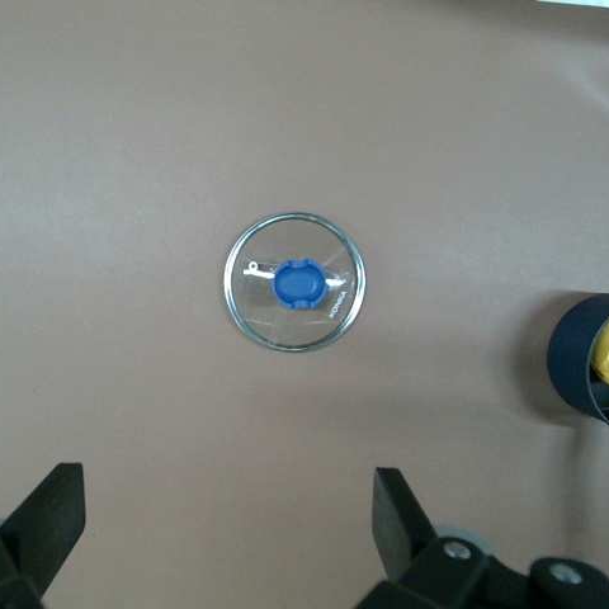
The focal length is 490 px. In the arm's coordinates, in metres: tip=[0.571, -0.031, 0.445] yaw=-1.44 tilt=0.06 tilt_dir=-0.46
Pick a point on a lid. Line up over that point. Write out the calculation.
Lid: at (294, 283)
Spot straight below the gripper: (240, 347)
Gap right in the picture ≈ 0.065 m
Gap up in the picture ≈ 0.077 m
Picture right, in the arm's axes = (cos(yaw), sin(yaw)) = (cos(-1.44), sin(-1.44)) = (0.130, -0.991)
Picture up, in the arm's axes = (-sin(yaw), cos(yaw)) = (0.991, 0.130)
Move = gap right * picture right + gap up * picture up = 0.065 * (0.130, -0.991) + 0.077 * (0.991, 0.130) = (0.085, -0.054) m
Goal = tip + move = (0.571, -0.031) + (0.085, -0.054) = (0.656, -0.085) m
Distance to move = sqrt(0.085^2 + (-0.054)^2) = 0.101 m
Lined up to begin with (within 0.02 m)? 0.101 >= 0.02, so no
